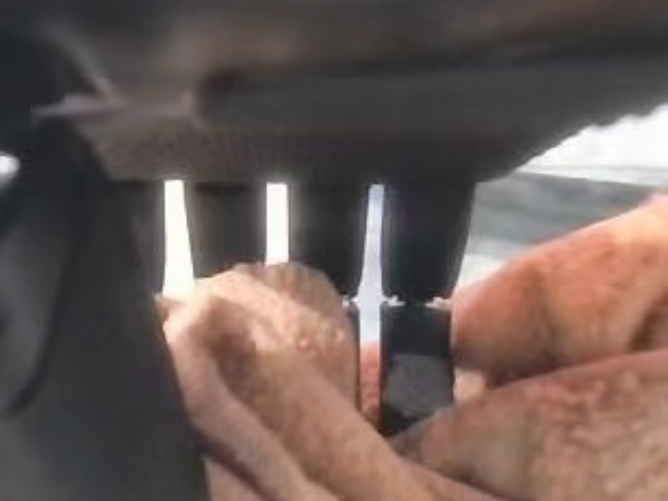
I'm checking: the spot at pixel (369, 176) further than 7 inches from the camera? no
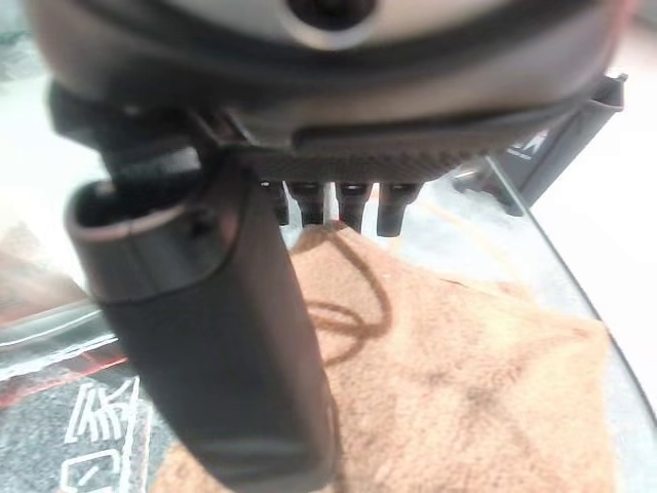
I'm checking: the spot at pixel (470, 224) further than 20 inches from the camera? no
